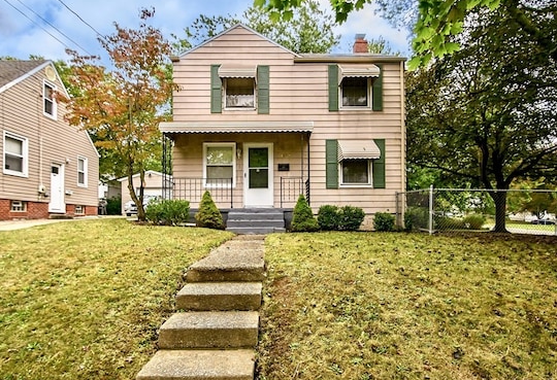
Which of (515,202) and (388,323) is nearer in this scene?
(388,323)

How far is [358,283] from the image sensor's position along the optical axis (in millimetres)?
4037

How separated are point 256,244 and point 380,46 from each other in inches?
746

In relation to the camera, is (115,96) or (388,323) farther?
(115,96)

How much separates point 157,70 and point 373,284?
839cm

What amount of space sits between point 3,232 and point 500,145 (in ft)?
48.5

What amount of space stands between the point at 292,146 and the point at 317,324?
7.77m

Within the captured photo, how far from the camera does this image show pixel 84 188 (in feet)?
56.6

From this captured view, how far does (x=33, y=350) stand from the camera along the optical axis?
277 centimetres

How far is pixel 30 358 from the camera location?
8.82 feet

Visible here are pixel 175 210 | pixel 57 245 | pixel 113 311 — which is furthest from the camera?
pixel 175 210

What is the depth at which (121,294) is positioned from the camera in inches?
145

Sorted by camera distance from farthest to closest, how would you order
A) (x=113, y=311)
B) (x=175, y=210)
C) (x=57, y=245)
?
(x=175, y=210) > (x=57, y=245) > (x=113, y=311)

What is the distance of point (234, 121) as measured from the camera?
10.4 m

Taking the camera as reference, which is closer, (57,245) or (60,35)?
(57,245)

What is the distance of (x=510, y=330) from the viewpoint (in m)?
3.18

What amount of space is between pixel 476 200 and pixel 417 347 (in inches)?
549

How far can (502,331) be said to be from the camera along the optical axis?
3157 millimetres

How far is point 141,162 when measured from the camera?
9.47 m

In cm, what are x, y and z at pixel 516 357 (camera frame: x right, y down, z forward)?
(205, 145, 283)

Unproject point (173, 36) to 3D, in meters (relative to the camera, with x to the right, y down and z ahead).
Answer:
(-6.63, -9.75, 20.73)

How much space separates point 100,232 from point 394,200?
8.28 m

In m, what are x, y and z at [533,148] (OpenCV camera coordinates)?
(8.82, -1.43, 11.28)
